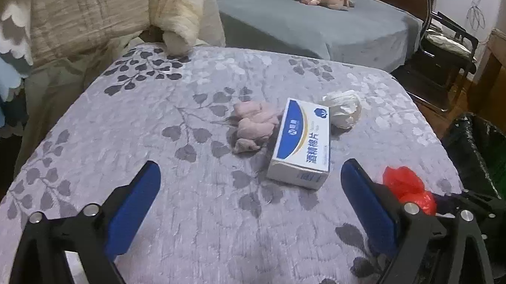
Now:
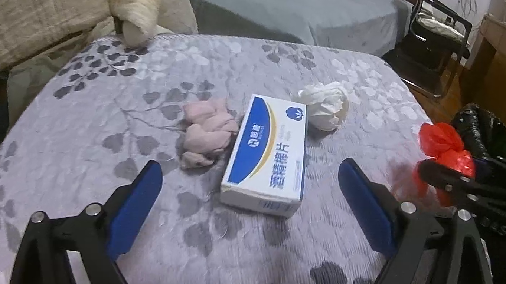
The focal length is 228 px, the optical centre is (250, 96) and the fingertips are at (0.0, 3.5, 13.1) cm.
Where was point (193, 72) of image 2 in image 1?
[233, 79]
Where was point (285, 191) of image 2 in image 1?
[317, 165]
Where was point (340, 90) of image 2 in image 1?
[355, 96]
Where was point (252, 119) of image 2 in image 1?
[289, 115]
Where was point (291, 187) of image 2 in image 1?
[321, 162]
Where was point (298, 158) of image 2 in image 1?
[325, 143]
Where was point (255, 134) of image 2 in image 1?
[293, 126]
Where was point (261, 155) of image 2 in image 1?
[299, 140]
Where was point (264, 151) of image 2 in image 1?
[301, 138]
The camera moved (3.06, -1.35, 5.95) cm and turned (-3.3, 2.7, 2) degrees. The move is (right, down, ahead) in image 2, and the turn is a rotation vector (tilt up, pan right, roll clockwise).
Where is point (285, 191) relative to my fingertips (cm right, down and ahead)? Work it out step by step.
In image 1: (317, 165)
Lens distortion: small
Corrected for the turn = (317, 165) rotated by (3.3, -2.7, -2) degrees = (307, 148)
Disparity in y = 148 - 191 = -43 px
Pixels from centre = 148 - 96 = 52 px
Depth = (focal length * move down - pixels from centre * move ahead) / disparity = (228 * (-1.35) - 52 * 5.95) / (-43) = (-307.8 - 309.4) / (-43) = -617.2 / (-43) = 14.4 cm
Right of the camera ≈ 2.3 cm
Down from the camera ≈ 6.4 cm
From the fingertips = (right, down, depth) - fingertips = (2.3, 6.4, 14.4) - (0.0, 3.5, 13.1) = (2.3, 2.9, 1.3) cm
Would closing now pinch that exact spot? no
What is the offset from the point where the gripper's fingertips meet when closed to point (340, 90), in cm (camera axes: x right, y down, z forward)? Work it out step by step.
In image 1: (355, 96)
Lens distortion: small
Corrected for the turn = (355, 96) rotated by (3.3, -2.7, -2) degrees = (342, 80)
Disparity in y = 80 - 90 = -10 px
Pixels from centre = 80 - 96 = -16 px
Depth = (focal length * move down - pixels from centre * move ahead) / disparity = (228 * (-1.35) - (-16) * 5.95) / (-10) = (-307.8 - (-95.2)) / (-10) = -212.6 / (-10) = 21.3 cm
Right of the camera ≈ 8.8 cm
Down from the camera ≈ -0.6 cm
From the fingertips = (right, down, depth) - fingertips = (8.8, -0.6, 21.3) - (0.0, 3.5, 13.1) = (8.8, -4.1, 8.2) cm
Would closing now pinch that exact spot? no
